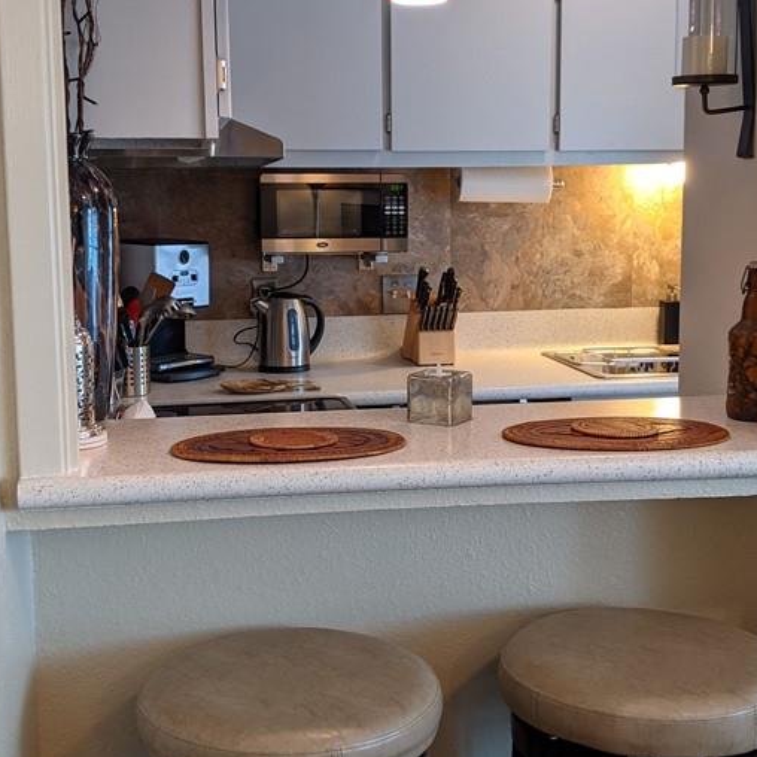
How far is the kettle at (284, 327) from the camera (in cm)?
323.4
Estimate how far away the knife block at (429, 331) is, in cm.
339.2
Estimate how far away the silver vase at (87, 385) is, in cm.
159.0
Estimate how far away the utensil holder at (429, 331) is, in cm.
339.2
